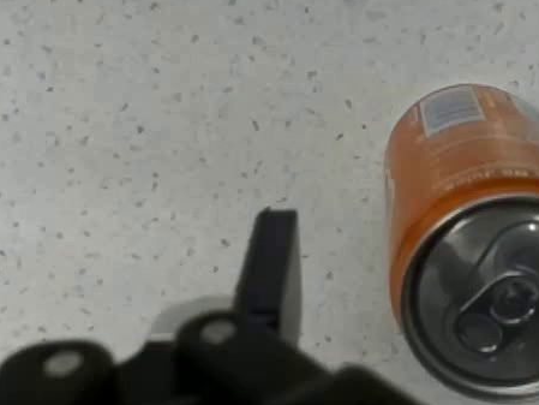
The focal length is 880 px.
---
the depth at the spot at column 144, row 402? From where the picture was taken, the spot at column 144, row 402 is about 11.7 cm away.
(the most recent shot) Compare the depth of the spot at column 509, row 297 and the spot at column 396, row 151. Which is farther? Of the two, the spot at column 509, row 297 and the spot at column 396, row 151, the farther is the spot at column 396, row 151.
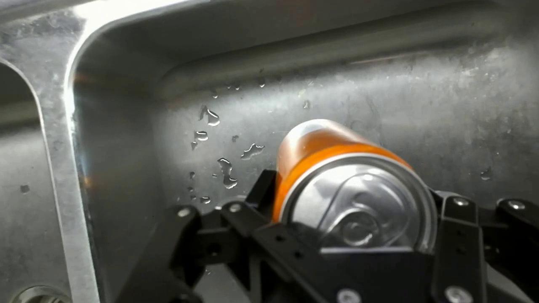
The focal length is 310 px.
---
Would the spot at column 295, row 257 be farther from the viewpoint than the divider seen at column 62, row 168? no
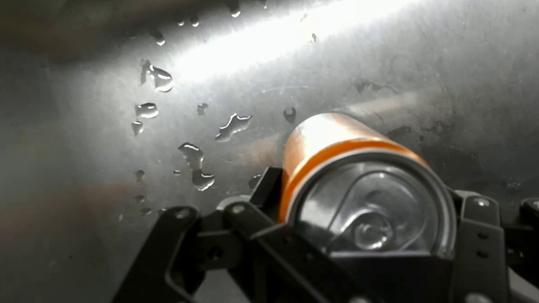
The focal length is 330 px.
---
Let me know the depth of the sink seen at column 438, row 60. The sink seen at column 438, row 60 appears at a camera distance of 18.4 cm.
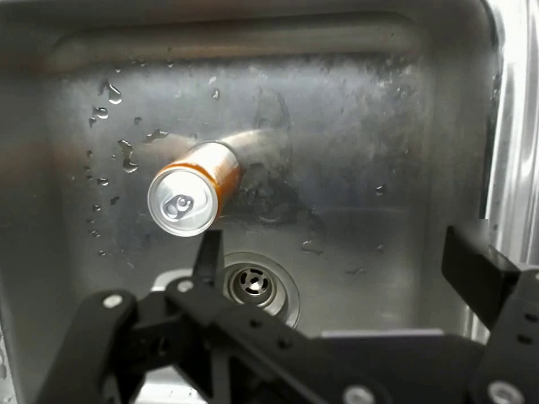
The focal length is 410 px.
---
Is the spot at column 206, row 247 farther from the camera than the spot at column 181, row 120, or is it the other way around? Given the spot at column 206, row 247 and the spot at column 181, row 120, the farther one from the lens is the spot at column 181, row 120.
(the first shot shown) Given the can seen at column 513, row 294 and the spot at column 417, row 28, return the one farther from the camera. Between the can seen at column 513, row 294 and the spot at column 417, row 28, the greater distance from the camera belongs to the spot at column 417, row 28.
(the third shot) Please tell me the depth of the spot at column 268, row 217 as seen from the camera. The depth of the spot at column 268, row 217 is 12.2 cm.
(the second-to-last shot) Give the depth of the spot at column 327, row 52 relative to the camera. Measured from the camera, the spot at column 327, row 52 is 19.0 cm away.
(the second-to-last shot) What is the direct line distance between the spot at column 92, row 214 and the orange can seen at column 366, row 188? The 3D distance between the spot at column 92, row 214 and the orange can seen at column 366, row 188 comes to 16.7 cm.
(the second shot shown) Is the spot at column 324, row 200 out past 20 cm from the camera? no
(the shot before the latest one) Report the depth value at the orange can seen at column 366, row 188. The range from the camera to the orange can seen at column 366, row 188 is 10.8 cm.
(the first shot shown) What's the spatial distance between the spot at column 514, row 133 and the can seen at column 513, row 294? The spot at column 514, row 133 and the can seen at column 513, row 294 are 5.3 cm apart.
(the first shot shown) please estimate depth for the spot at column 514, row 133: The z-distance from the camera to the spot at column 514, row 133 is 23.6 cm.
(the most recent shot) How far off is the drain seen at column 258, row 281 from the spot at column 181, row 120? The spot at column 181, row 120 and the drain seen at column 258, row 281 sit about 17.7 cm from each other.
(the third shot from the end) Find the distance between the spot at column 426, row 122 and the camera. The distance between the lens and the spot at column 426, row 122 is 28.6 cm.
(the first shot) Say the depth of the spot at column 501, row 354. The spot at column 501, row 354 is at a depth of 21.0 cm.
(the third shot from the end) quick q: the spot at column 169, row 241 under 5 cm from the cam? no
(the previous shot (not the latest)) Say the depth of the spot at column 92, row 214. The depth at the spot at column 92, row 214 is 20.2 cm.
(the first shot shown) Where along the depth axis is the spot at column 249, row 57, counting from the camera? The distance between the lens and the spot at column 249, row 57 is 29.4 cm.
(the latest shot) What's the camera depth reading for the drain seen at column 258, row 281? The image puts the drain seen at column 258, row 281 at a depth of 42.1 cm.
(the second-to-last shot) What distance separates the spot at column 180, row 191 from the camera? The distance from the camera to the spot at column 180, row 191 is 21.0 cm.
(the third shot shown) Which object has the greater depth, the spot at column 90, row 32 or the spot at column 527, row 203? Between the spot at column 90, row 32 and the spot at column 527, row 203, the greater distance from the camera belongs to the spot at column 90, row 32.
